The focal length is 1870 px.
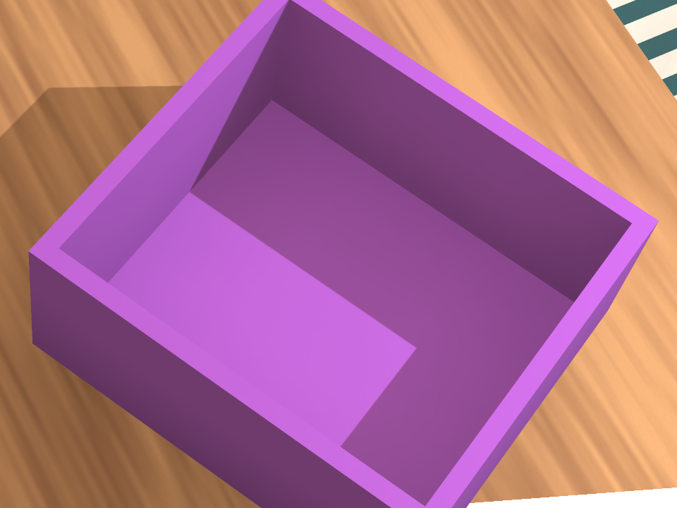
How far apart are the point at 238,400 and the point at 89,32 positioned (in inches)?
6.80

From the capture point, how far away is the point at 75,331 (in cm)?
53.3

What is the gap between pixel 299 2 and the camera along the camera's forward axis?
56.0 centimetres

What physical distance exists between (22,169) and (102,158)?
0.084 ft

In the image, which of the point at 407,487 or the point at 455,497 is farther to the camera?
the point at 407,487

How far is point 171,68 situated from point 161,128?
8.5cm

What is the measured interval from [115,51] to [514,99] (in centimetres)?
13.3

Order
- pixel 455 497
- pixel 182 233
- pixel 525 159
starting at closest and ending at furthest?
pixel 455 497 → pixel 525 159 → pixel 182 233

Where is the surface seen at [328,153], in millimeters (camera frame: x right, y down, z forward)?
(-3, -32, 602)

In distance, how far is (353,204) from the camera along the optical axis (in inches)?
23.41

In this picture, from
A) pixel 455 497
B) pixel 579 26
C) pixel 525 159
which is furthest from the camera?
pixel 579 26

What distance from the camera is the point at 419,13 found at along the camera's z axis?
2.089ft

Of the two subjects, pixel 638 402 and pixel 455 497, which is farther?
pixel 638 402

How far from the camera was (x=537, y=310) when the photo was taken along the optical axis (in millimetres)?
585

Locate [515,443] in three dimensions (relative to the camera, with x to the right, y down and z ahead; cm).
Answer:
(5.3, 5.7, 56.6)

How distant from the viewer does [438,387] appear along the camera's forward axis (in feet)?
1.864

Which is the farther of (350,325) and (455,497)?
(350,325)

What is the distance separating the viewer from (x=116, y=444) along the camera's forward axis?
0.550 meters

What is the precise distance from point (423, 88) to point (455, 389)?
92 millimetres

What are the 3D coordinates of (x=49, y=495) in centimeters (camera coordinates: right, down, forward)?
(-8.4, 7.0, 54.0)

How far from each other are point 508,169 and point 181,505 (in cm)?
13.8

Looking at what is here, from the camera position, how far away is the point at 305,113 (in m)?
0.603

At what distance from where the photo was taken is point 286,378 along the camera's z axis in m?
0.563
